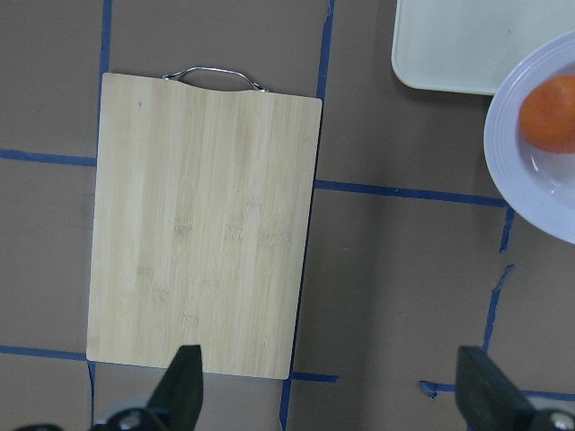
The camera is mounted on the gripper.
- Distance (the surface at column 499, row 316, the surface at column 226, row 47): 451 mm.
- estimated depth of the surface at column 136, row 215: 471 mm.
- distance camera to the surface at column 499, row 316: 507 mm.
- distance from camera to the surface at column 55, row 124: 468 mm.
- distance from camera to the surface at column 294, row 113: 462 mm.
